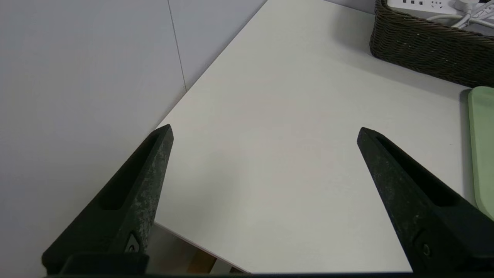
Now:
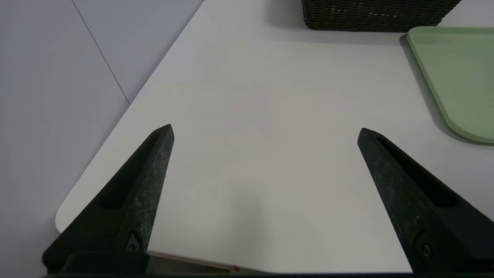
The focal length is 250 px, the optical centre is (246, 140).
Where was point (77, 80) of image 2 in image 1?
[152, 68]
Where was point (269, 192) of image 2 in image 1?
[292, 217]
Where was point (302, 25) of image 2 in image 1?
[366, 49]
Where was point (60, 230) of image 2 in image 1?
hidden
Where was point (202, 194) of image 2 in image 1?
[235, 200]
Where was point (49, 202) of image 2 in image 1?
[109, 169]
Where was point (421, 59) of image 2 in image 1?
[474, 125]
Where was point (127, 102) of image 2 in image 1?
[185, 89]
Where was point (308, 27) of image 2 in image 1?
[371, 53]
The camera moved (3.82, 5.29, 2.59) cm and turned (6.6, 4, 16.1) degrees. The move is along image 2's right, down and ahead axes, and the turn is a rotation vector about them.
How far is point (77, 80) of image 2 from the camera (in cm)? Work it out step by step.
Match in image 1: (152, 68)
Lens distortion: small
Corrected for the turn = (152, 68) rotated by (-6.6, -4, -16.1) degrees = (121, 128)
Disparity in y = 128 - 80 = 48 px
Pixels from centre = 128 - 140 = -12 px
Depth = (focal length * move down - pixels from centre * move ahead) / disparity = (250 * 5.29 - (-12) * 2.59) / 48 = (1322.5 - (-31.08)) / 48 = 1353.58 / 48 = 28.2 cm
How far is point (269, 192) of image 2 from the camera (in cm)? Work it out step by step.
Match in image 1: (292, 217)
Lens distortion: small
Corrected for the turn = (292, 217) rotated by (-6.6, -4, -16.1) degrees = (300, 234)
Disparity in y = 234 - 192 = 42 px
Pixels from centre = 234 - 140 = 94 px
Depth = (focal length * move down - pixels from centre * move ahead) / disparity = (250 * 5.29 - 94 * 2.59) / 42 = (1322.5 - 243.46) / 42 = 1079.04 / 42 = 25.7 cm
